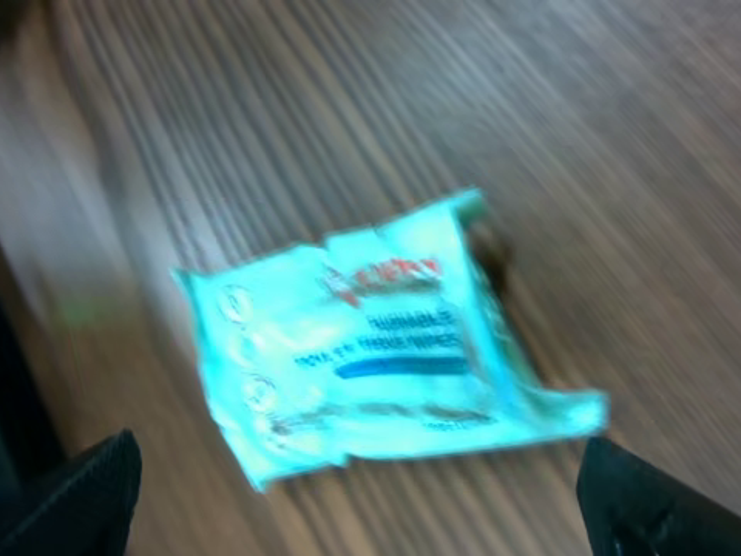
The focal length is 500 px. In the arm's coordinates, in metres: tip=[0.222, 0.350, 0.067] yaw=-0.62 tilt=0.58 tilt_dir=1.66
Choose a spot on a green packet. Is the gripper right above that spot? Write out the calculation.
Green packet: at (366, 363)
Going straight down, the gripper lands at: (430, 401)
Error right in the image ≈ -0.022 m
Error up in the image ≈ 0.008 m
Image right, in the arm's axes = (cos(yaw), sin(yaw)) = (cos(-0.62), sin(-0.62)) = (0.814, -0.581)
Image up, in the arm's axes = (-sin(yaw), cos(yaw)) = (0.581, 0.814)
Move = error right × image right + error up × image up = -0.022 × (0.814, -0.581) + 0.008 × (0.581, 0.814) = (-0.013, 0.019) m
New position = tip + move = (0.222, 0.350) + (-0.013, 0.019) = (0.209, 0.369) m
Distance to move = √((-0.013)² + 0.019²) = 0.023 m
Lined up (within 0.02 m)? 0.023 ≥ 0.02, so no
